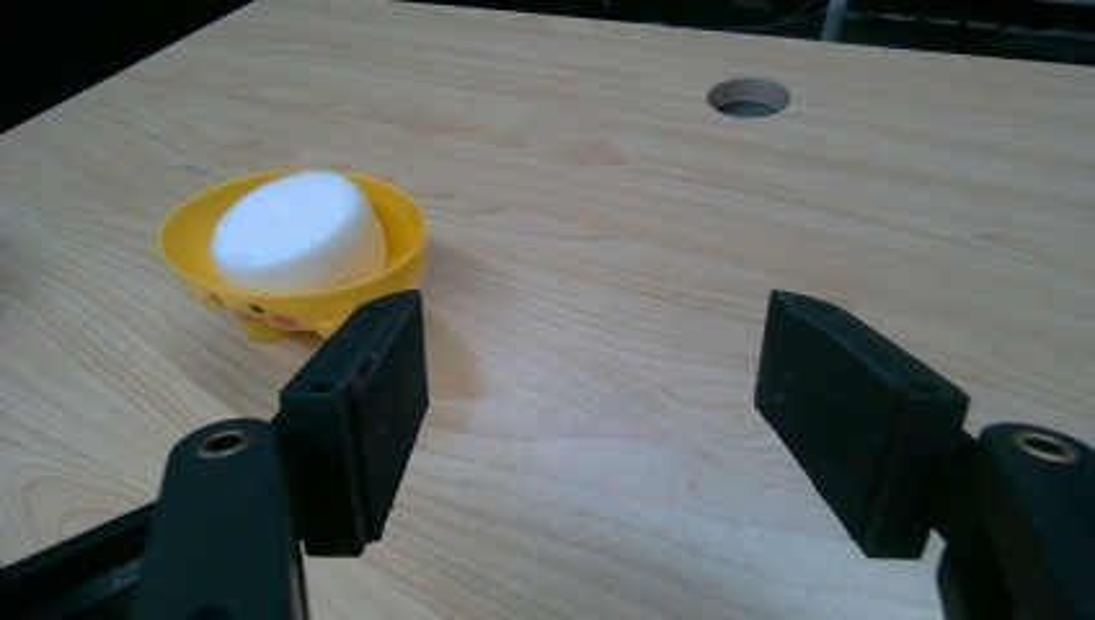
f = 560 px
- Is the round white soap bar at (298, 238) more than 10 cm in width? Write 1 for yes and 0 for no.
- 0
